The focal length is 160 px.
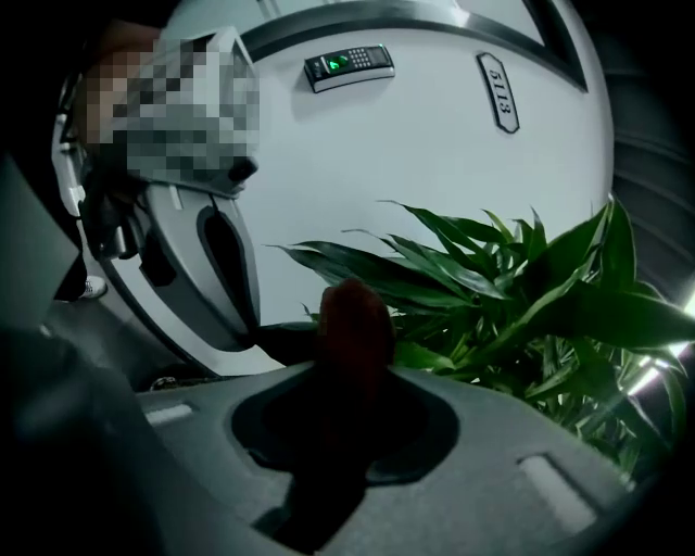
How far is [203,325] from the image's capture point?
67mm

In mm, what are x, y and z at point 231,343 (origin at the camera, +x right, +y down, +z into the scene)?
(-67, 38, 78)

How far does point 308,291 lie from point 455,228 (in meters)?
0.432

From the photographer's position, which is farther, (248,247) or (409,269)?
(409,269)

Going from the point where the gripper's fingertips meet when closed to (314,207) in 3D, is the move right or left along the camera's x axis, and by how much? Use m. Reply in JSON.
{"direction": "left", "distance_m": 0.079}

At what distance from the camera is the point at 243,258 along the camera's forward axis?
10.8 cm

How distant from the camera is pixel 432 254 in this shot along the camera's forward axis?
0.168 m

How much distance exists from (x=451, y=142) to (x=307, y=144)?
1.157 feet

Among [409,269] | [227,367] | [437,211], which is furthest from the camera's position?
[227,367]

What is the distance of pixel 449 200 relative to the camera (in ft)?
1.245

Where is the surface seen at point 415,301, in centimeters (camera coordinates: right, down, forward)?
(5.5, 2.0, 13.1)

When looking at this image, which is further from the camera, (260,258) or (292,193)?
(260,258)

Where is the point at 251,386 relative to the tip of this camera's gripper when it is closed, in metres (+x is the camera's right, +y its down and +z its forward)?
(-0.032, -0.009, -0.053)

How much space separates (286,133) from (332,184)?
0.536 feet

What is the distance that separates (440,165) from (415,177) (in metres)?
0.078

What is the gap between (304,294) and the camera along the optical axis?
51.3cm

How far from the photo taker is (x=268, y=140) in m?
0.288

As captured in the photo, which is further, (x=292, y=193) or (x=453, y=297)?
(x=292, y=193)

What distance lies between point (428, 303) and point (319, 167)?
366mm

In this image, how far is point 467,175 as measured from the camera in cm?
34.5

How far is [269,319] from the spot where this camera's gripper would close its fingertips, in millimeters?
548

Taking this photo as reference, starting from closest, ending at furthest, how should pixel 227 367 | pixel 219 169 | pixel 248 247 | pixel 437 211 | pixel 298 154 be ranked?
pixel 219 169
pixel 248 247
pixel 298 154
pixel 437 211
pixel 227 367

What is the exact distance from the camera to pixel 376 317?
0.086m

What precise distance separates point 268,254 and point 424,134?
51.0cm

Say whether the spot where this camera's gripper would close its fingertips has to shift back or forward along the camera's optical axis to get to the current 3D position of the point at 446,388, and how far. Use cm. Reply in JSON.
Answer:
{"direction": "back", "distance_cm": 5.3}

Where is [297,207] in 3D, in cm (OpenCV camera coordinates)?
(-12.9, -17.1, 37.5)

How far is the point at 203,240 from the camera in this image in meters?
0.069
